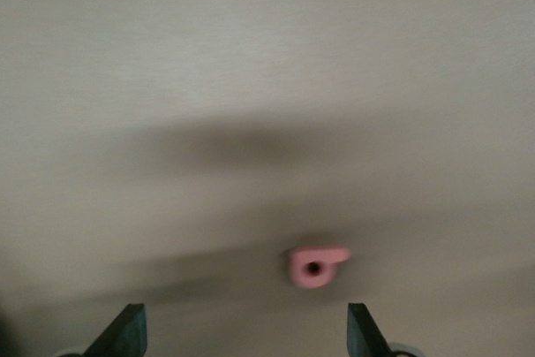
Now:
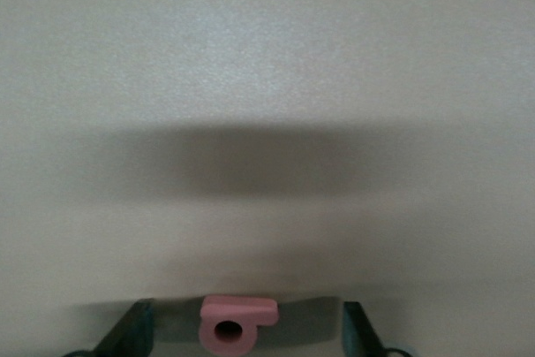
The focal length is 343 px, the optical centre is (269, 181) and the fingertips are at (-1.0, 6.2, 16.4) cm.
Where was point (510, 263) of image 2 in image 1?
[504, 197]
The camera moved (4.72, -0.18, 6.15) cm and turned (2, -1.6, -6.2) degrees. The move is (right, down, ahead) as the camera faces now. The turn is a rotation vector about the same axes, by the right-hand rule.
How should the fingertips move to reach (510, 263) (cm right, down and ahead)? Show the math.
Match in image 1: (504, 197)
Lens distortion: small
Without the rotation = (504, 197) rotated by (-2, 1.6, 6.2) degrees = (515, 236)
Shift in y = 236 − 263 = -27 px
Pixels from centre = 236 − 181 = 55 px
Depth = (focal length × move down − pixels from centre × move ahead) ÷ shift = (343 × (-0.18) − 55 × 6.15) ÷ (-27) = (-61.74 − 338.25) ÷ (-27) = -399.99 ÷ (-27) = 14.8 cm
Right of the camera = (x − centre x) × depth ÷ focal length = (510 − 269) × 14.8 ÷ 343 = 10.4 cm
Down from the camera = (y − centre y) × depth ÷ focal length = (263 − 181) × 14.8 ÷ 343 = 3.5 cm
From the fingertips = (right, down, depth) − fingertips = (10.4, 3.5, 14.8) − (-1.0, 6.2, 16.4) = (11.4, -2.7, -1.6) cm
Is that point where the fingertips would close? no
